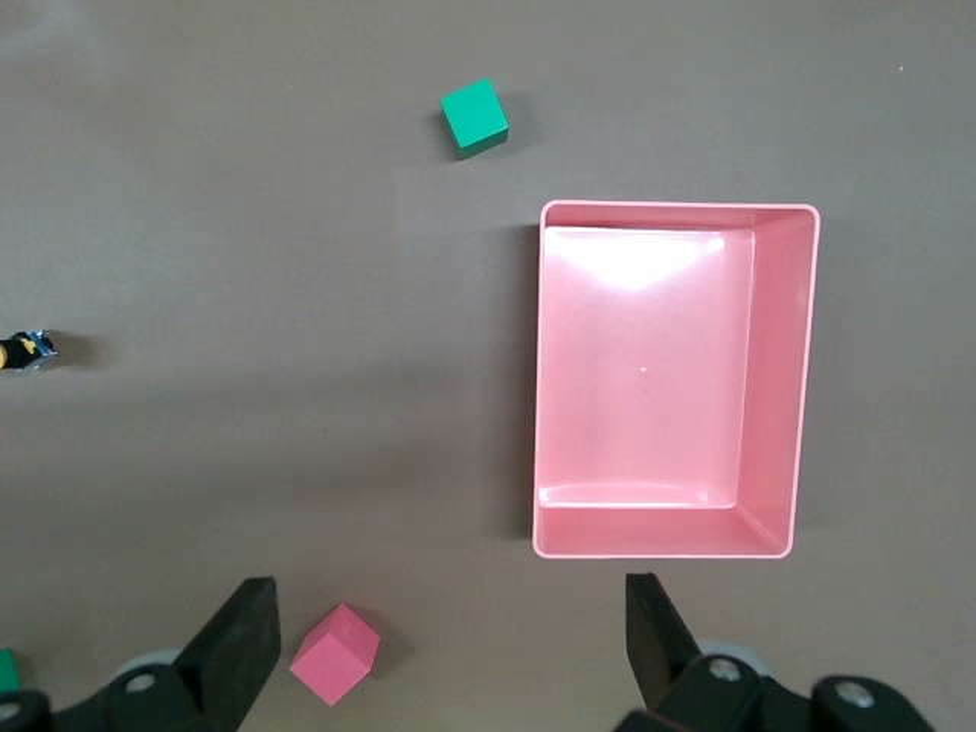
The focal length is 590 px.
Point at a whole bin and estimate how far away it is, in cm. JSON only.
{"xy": [778, 382], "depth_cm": 56.6}
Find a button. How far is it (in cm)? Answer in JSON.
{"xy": [23, 351], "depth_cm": 56.7}
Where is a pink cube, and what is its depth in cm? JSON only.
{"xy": [336, 653], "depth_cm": 60.1}
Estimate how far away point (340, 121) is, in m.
0.59
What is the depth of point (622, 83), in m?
0.58
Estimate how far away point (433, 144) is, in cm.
59.0
